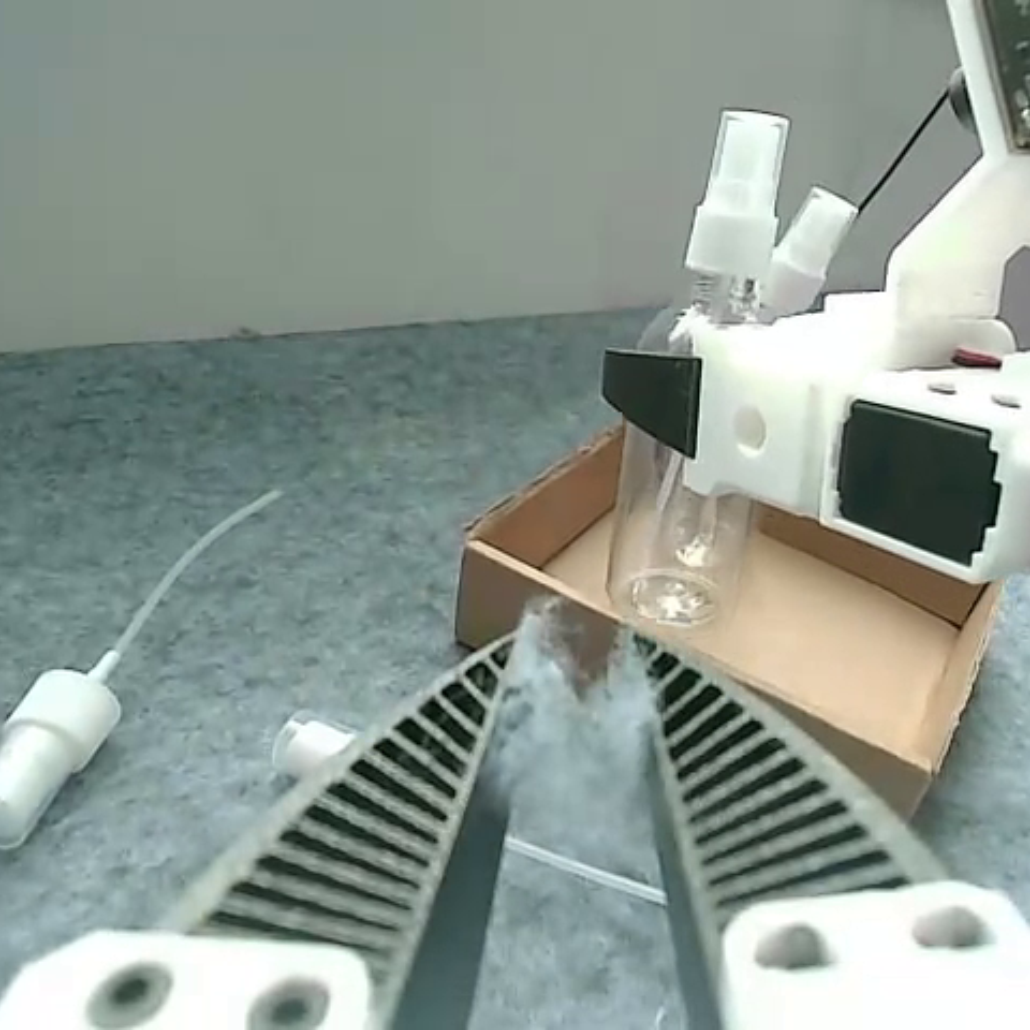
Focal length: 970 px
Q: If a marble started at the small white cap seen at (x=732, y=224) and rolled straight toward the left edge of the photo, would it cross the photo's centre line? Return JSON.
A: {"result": "yes"}
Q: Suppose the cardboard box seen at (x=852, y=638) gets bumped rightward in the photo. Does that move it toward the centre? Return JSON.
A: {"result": "no"}
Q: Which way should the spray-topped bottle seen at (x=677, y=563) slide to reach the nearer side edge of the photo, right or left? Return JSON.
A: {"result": "right"}
